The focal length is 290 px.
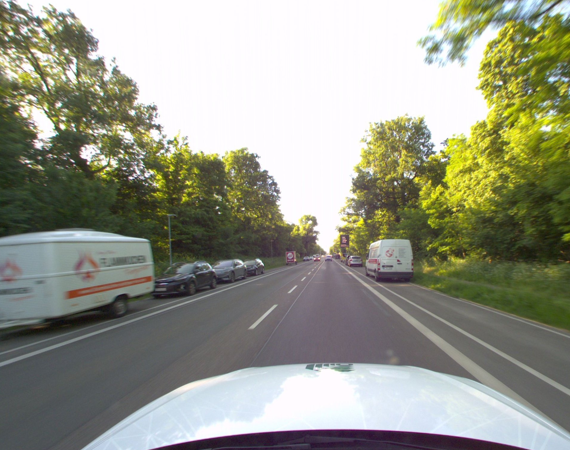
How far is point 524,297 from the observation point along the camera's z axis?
7.03 meters

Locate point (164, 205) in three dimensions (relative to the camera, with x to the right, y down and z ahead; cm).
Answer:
(-1198, -184, 3182)

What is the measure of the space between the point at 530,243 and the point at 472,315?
9109 millimetres

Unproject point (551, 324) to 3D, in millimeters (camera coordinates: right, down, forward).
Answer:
(5785, 2101, 5393)

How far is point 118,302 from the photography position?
8883 mm

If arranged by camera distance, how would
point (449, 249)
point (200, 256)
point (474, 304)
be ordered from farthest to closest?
point (200, 256) > point (449, 249) > point (474, 304)

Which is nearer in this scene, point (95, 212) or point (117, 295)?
point (117, 295)

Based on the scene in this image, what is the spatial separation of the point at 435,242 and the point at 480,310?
2074 centimetres

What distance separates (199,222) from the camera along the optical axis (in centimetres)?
3988

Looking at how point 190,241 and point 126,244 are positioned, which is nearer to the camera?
point 126,244

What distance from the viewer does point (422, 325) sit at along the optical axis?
571 cm

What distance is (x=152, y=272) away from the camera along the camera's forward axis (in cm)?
1050

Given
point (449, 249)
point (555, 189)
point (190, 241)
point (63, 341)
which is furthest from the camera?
point (190, 241)

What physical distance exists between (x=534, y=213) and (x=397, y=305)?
10288 mm

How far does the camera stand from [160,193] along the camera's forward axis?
119 ft

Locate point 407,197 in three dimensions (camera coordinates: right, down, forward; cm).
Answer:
(2011, -446, 4560)

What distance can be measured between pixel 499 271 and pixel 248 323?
14.1 meters

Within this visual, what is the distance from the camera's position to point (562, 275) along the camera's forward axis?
1004cm

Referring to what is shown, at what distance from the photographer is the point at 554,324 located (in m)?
5.37

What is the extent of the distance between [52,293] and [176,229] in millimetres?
28114

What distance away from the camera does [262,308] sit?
27.9ft

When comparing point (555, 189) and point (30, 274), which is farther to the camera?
point (555, 189)

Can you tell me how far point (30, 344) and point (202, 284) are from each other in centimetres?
816
